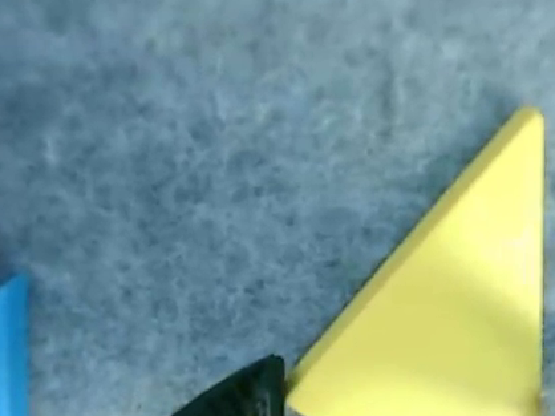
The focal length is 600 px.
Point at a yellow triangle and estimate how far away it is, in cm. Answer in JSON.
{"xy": [421, 376], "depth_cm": 11.3}
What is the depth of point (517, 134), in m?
0.100
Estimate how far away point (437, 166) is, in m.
0.107
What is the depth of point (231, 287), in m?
0.116
